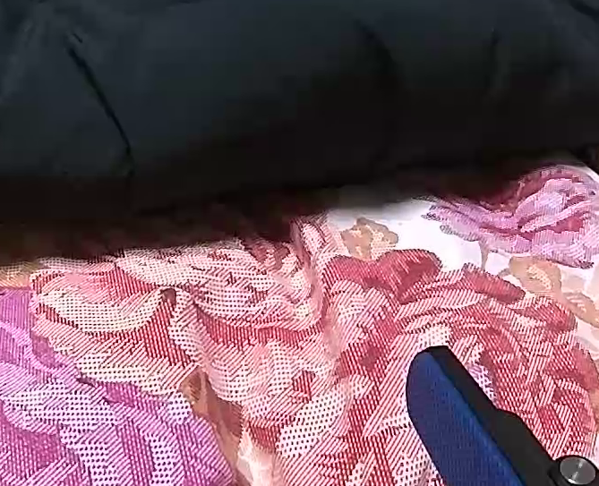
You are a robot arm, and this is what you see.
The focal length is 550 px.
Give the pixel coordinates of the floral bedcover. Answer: column 132, row 447
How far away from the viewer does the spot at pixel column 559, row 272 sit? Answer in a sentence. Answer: The camera is 21.6 centimetres from the spot at pixel column 559, row 272.
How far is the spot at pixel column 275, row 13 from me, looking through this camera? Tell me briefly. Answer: About 20.7 centimetres from the camera.
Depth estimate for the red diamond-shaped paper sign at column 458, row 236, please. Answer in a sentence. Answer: I can't find the red diamond-shaped paper sign in this picture.
